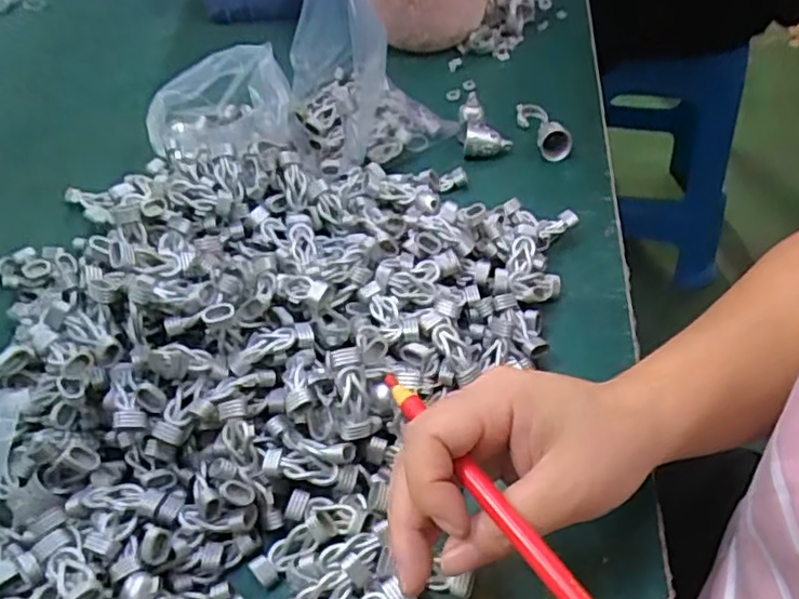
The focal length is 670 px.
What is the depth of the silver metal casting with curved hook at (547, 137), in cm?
53.8
